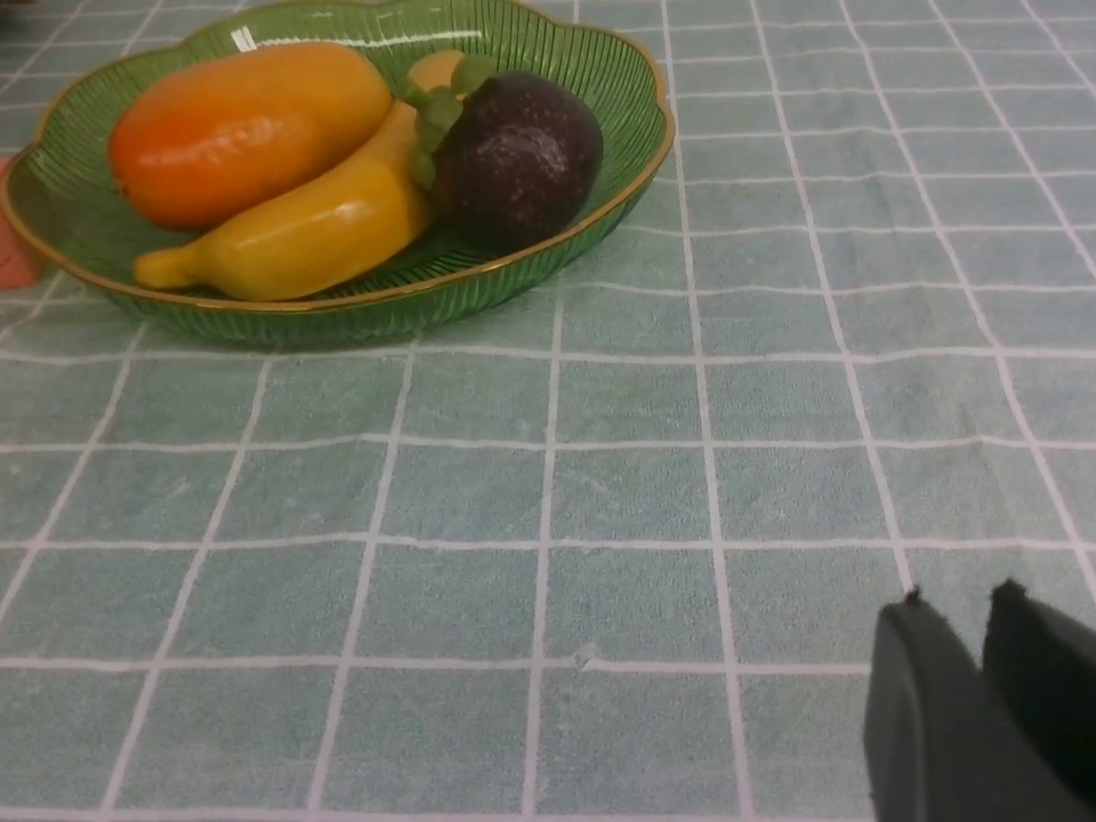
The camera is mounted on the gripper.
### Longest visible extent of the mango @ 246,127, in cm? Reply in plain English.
The longest visible dimension of the mango @ 246,127 is 10.7 cm.

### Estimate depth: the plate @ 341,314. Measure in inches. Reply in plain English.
Relative to the camera, the plate @ 341,314 sits at a depth of 12.6 in.

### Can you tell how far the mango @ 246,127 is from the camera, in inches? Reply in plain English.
From the lens, the mango @ 246,127 is about 14.4 in away.

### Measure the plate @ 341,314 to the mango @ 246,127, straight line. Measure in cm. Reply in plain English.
The direct distance between the plate @ 341,314 and the mango @ 246,127 works out to 9.4 cm.

